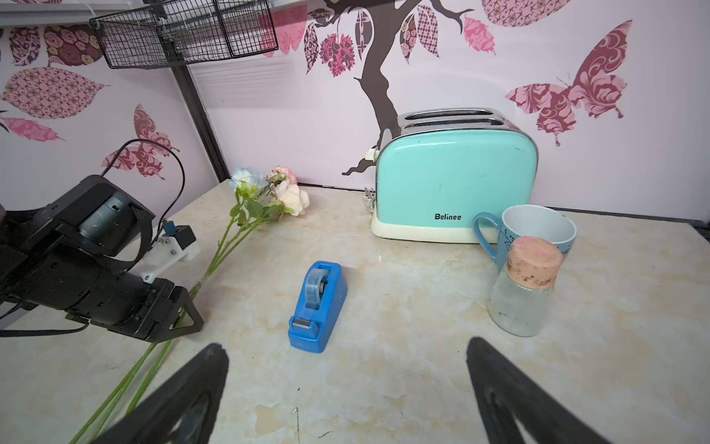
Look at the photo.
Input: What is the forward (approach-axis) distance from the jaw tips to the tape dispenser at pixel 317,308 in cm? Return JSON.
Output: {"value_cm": 20.3}
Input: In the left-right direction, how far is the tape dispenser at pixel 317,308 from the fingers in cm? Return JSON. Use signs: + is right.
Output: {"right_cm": -4.4}
